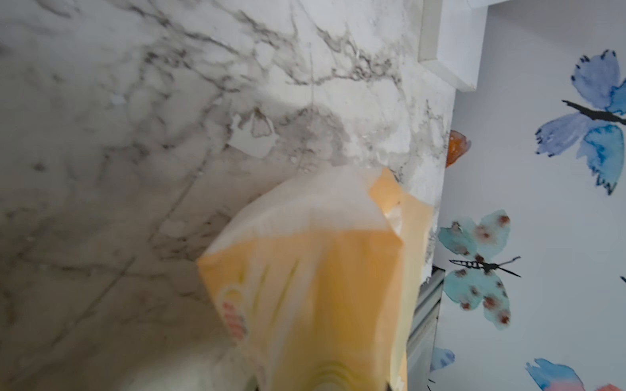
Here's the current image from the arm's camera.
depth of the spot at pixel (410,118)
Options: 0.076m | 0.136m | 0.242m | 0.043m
0.242m
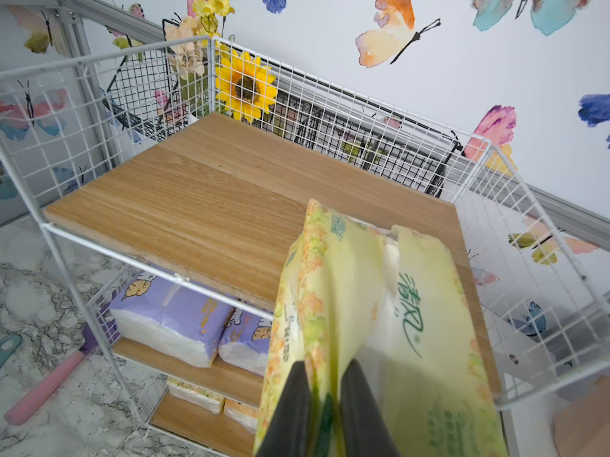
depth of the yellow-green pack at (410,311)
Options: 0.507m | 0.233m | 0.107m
0.107m
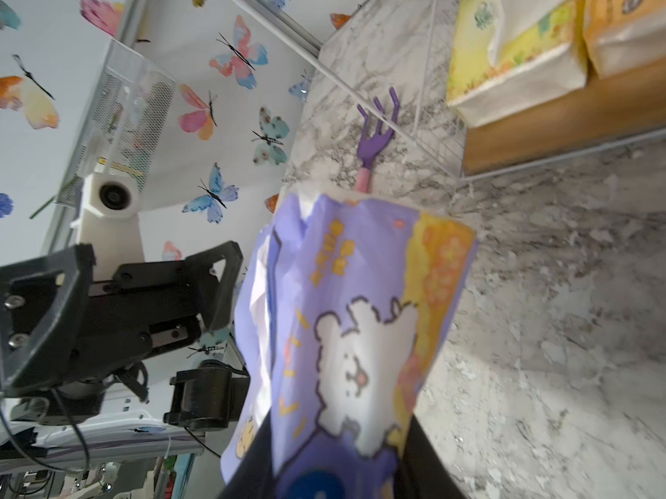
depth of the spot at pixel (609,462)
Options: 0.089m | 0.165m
0.165m
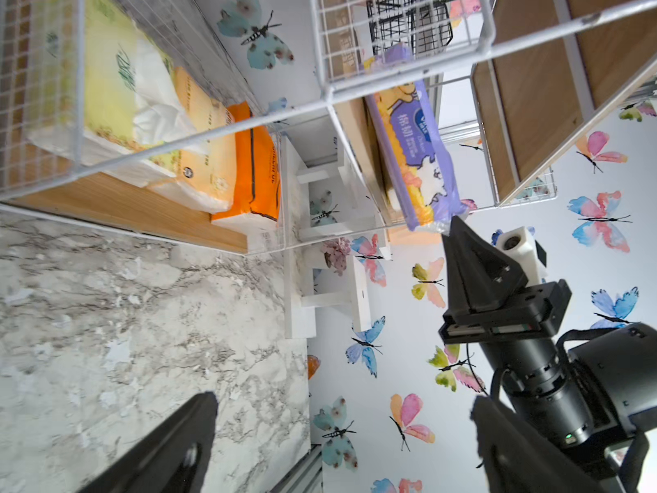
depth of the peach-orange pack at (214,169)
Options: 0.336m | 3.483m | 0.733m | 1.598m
0.336m
